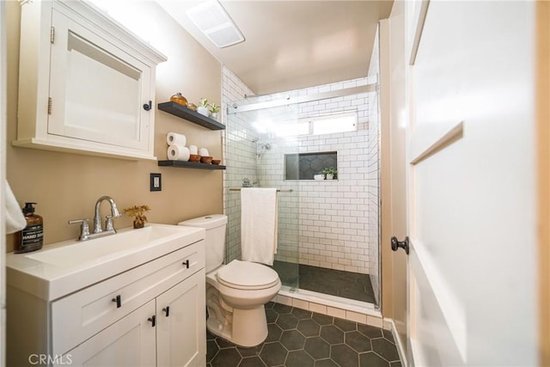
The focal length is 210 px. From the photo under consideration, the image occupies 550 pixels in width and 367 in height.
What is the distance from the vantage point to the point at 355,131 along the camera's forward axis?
2604 mm

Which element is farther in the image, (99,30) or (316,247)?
(316,247)

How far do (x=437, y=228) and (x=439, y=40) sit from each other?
16.1 inches

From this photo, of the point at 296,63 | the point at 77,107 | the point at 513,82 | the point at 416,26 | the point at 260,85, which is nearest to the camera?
the point at 513,82

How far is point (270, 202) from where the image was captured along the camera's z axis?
201 centimetres

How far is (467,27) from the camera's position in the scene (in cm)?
32

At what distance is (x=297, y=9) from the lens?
1565 millimetres

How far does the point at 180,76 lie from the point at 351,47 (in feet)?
5.21

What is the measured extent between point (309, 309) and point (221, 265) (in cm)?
91

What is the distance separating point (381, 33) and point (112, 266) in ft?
7.67

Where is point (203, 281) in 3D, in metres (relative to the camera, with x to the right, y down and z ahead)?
(-0.44, 0.59, 1.26)

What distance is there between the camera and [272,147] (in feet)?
7.68

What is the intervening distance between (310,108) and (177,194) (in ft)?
6.66

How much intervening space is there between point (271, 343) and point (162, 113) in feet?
6.13

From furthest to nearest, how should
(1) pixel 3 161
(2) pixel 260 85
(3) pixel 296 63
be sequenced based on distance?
(2) pixel 260 85 → (3) pixel 296 63 → (1) pixel 3 161

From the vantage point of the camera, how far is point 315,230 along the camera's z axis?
9.11 feet

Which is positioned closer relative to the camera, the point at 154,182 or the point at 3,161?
the point at 3,161

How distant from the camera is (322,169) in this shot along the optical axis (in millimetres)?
2826

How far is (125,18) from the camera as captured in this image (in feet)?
4.29

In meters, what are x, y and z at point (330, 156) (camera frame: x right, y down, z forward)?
(0.75, -0.36, 2.81)

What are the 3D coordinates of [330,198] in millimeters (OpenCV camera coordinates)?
(724, 202, 2721)

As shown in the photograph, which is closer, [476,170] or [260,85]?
[476,170]

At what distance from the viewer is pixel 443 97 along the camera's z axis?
42cm
